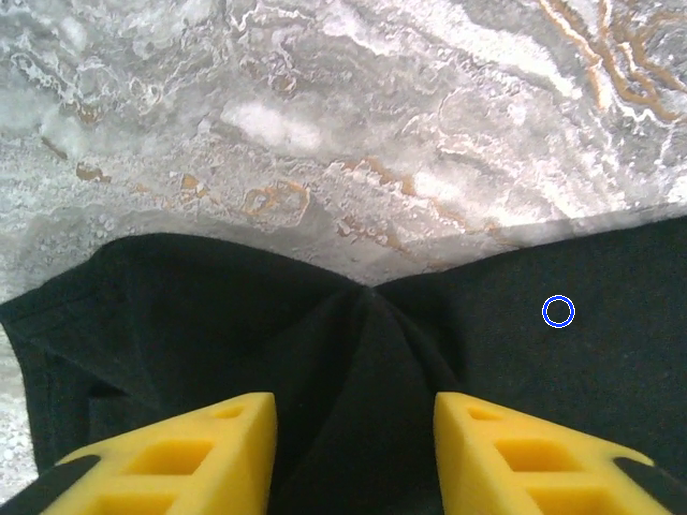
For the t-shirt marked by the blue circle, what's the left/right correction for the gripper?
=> 2.7 in to the right.
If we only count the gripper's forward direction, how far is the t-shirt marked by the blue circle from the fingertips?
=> 1.9 in.
